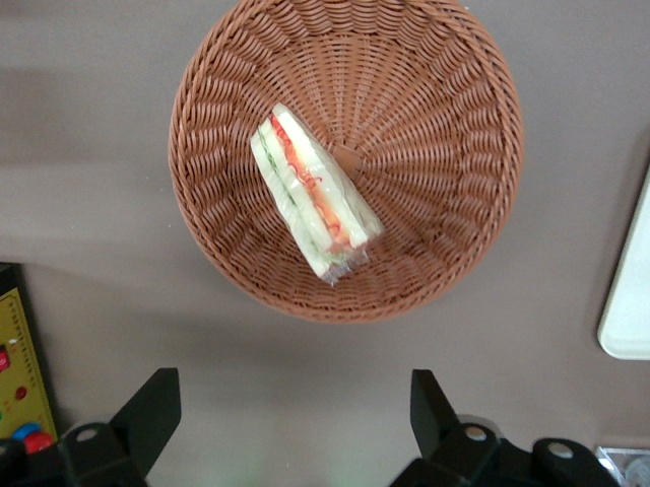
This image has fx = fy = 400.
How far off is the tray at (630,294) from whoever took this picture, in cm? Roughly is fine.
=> 42 cm
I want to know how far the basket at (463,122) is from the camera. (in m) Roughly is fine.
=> 0.35 m
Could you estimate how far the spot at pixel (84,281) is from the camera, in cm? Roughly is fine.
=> 44 cm
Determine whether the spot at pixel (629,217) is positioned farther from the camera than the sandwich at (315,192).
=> yes
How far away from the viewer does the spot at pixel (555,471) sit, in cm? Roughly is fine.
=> 9 cm
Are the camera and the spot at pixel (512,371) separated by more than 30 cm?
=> yes
